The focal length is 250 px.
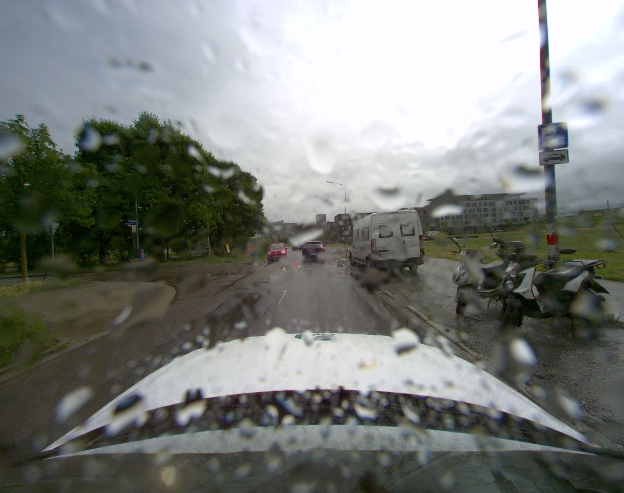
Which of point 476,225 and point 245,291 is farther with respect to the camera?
point 476,225

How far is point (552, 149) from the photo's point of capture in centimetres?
406

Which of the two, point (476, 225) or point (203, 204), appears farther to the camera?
point (203, 204)

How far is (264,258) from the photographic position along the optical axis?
82.9ft

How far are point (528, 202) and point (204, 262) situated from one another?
22.0 meters

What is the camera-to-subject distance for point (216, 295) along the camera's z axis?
750 cm

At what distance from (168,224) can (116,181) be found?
7752 millimetres

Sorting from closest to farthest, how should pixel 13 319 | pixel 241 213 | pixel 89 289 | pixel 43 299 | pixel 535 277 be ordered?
pixel 535 277 → pixel 13 319 → pixel 43 299 → pixel 89 289 → pixel 241 213

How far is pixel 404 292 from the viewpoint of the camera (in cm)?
663

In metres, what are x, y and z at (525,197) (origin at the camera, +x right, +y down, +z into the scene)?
(3.68, -0.83, 4.26)

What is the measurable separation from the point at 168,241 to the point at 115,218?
1199 cm

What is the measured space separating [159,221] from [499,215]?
81.2 feet

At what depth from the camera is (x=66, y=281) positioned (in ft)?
38.3

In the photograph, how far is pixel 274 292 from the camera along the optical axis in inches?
283

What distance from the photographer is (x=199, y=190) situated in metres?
27.6

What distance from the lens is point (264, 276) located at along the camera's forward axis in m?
11.1

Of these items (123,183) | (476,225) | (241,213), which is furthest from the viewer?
(241,213)

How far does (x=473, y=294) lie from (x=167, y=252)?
41.8m

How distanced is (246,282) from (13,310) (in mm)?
6225

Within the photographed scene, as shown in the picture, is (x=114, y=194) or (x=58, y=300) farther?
(x=114, y=194)

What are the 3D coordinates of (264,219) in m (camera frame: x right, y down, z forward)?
(-6.66, -3.75, 34.30)

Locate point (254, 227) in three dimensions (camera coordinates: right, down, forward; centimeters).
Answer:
(-820, -269, 3498)

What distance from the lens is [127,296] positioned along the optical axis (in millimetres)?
8117
